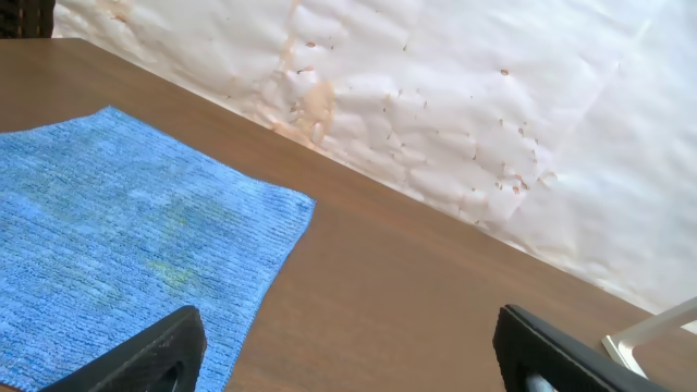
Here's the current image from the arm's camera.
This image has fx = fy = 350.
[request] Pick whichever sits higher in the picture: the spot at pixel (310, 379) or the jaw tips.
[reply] the jaw tips
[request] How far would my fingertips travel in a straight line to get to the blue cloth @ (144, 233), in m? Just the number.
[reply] 0.282
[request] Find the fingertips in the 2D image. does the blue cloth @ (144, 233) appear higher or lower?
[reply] higher
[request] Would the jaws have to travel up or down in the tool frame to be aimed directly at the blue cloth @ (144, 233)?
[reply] down
